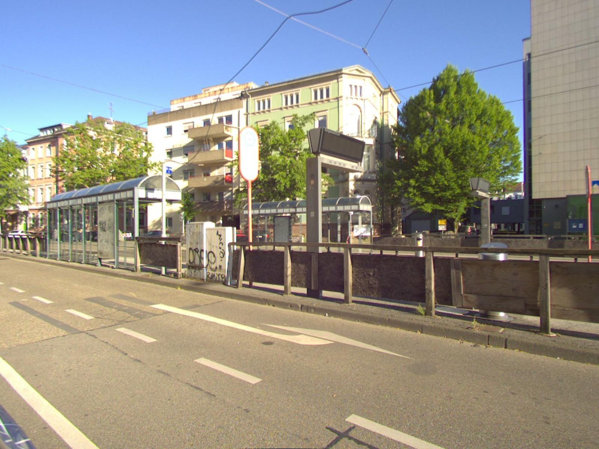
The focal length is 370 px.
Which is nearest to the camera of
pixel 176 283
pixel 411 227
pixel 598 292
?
pixel 598 292

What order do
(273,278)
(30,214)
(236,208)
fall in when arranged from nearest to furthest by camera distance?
(273,278) < (236,208) < (30,214)

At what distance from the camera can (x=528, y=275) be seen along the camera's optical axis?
4.84 meters

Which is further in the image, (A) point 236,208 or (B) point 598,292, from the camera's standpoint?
(A) point 236,208

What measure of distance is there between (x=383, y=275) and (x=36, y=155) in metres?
69.2

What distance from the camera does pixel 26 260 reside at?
55.8 ft

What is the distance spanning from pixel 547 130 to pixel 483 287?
117 feet

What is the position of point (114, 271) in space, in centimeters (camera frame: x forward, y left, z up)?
(1160, 583, -146)

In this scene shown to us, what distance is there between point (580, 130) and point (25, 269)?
131 feet

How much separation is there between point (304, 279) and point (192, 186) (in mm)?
37123

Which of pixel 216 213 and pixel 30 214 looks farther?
pixel 30 214

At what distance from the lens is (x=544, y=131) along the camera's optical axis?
33871mm

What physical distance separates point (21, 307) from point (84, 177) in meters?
37.3

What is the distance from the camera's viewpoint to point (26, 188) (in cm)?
5339

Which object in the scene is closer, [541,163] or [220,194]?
[541,163]

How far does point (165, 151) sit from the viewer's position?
4600 centimetres

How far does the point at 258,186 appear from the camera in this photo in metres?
33.2

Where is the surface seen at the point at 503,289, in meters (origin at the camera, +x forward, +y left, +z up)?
(5.01, -2.69, -0.83)

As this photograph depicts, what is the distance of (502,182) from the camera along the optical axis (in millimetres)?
32331

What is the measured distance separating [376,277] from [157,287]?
5702 millimetres

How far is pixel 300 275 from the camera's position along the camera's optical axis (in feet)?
23.5

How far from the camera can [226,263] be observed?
8.67 m

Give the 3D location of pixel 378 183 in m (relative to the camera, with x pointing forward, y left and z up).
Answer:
(33.01, -6.89, 3.51)
